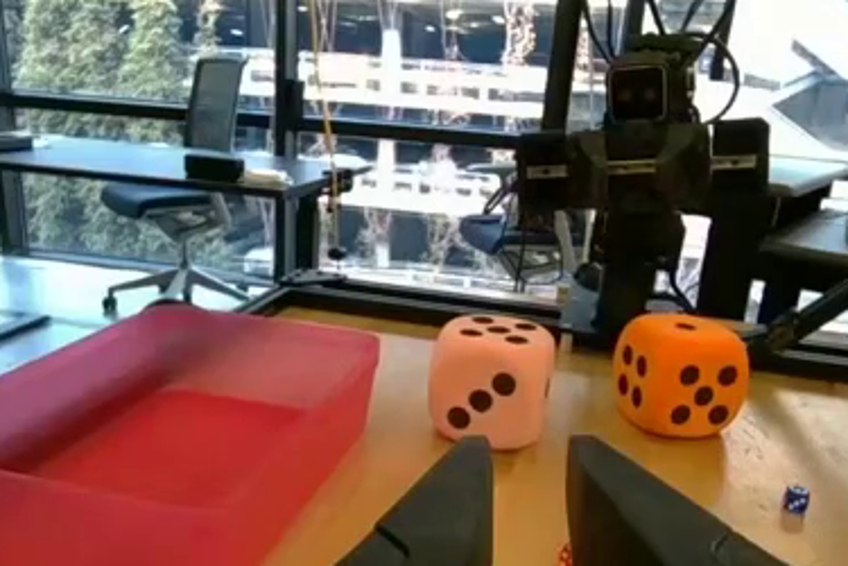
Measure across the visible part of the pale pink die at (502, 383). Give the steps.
Physical size ≈ 8.7 cm
Edges: (430, 371), (548, 391)
Apparent size = sqrt((548 - 430)^2 + (391 - 371)^2) = 120 px
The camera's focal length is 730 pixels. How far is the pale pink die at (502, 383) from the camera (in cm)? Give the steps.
Distance from the camera = focal length * physical size / apparent size = 730 * 8.7 / 120 = 52.9 cm
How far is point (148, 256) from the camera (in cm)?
318.2
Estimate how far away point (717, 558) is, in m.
0.069
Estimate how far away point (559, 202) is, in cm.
63.9
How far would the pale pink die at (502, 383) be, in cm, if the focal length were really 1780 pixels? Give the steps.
Distance from the camera = focal length * physical size / apparent size = 1780 * 8.7 / 120 = 129.0 cm
